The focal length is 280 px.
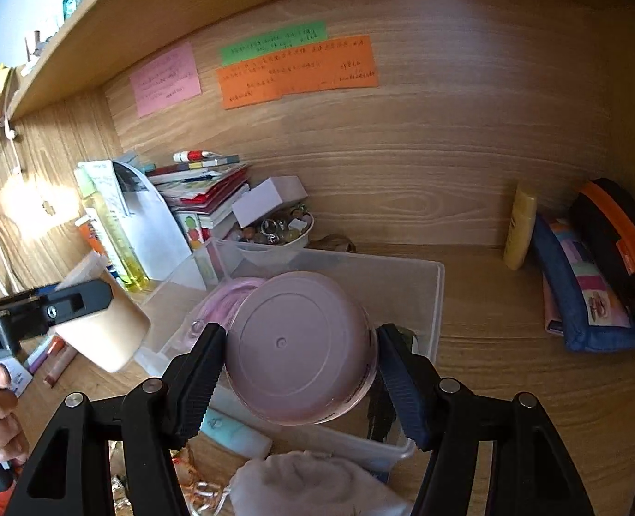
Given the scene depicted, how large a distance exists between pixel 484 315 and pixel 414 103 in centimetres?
24.0

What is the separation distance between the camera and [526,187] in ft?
0.833

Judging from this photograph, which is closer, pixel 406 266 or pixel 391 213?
pixel 406 266

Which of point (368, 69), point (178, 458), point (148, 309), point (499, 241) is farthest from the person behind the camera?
point (499, 241)

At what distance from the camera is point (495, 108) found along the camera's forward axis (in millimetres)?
242

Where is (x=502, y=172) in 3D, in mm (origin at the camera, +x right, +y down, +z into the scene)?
(226, -102, 282)

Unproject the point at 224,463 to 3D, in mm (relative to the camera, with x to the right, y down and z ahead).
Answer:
(-71, 164, 174)

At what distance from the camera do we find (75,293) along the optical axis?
11.0 cm

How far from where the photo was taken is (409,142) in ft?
0.995

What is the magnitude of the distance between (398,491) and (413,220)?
1.017 ft

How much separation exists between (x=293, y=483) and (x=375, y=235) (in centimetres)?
31.9

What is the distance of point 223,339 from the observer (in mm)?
107

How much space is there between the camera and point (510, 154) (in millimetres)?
265

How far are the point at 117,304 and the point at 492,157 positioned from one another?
0.386 m

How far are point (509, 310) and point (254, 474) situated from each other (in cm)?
27.9

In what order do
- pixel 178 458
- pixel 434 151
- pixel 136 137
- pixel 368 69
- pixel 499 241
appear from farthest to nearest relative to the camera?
pixel 136 137 > pixel 499 241 > pixel 434 151 > pixel 368 69 > pixel 178 458

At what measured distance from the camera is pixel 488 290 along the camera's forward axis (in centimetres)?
28.2

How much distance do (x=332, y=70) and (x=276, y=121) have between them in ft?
0.328

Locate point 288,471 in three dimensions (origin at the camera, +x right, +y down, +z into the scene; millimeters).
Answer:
(-16, 132, 140)

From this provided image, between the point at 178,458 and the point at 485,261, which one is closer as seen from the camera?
the point at 178,458

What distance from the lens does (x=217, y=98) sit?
13.08 inches

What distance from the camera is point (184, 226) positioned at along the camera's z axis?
0.332m
